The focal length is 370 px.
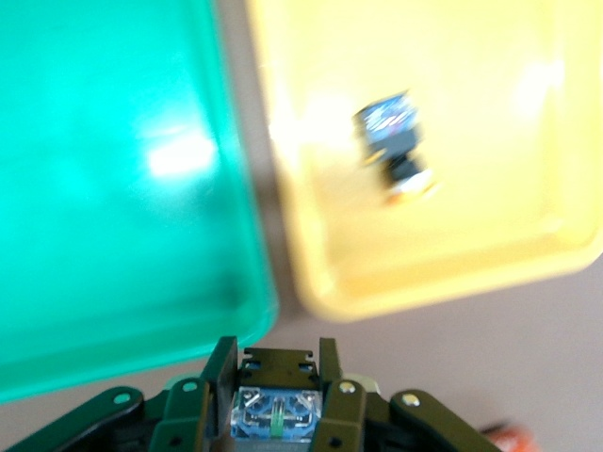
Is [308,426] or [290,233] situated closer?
[308,426]

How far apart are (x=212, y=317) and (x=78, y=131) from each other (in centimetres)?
17.0

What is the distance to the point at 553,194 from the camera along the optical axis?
318mm

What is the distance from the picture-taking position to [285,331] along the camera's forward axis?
304 mm

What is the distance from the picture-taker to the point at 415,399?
10.6 centimetres

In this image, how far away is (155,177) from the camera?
10.64 inches

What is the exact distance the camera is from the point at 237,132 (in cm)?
26.8

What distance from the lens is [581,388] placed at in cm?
35.5

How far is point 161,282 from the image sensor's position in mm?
284

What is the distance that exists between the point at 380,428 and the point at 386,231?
0.695 ft

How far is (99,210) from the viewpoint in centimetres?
26.9

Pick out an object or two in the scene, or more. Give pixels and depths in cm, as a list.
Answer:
- yellow tray (490, 235): 31.8 cm
- green tray (94, 188): 26.6 cm
- button (279, 413): 13.6 cm

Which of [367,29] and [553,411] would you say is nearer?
[367,29]

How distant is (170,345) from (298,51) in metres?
0.24

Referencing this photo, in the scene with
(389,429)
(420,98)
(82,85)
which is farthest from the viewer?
(420,98)

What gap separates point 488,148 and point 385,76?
10.6 centimetres

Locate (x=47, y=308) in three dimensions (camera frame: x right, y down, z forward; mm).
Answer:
(-196, 62, 276)

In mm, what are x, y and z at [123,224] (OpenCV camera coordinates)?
(-135, -2, 273)
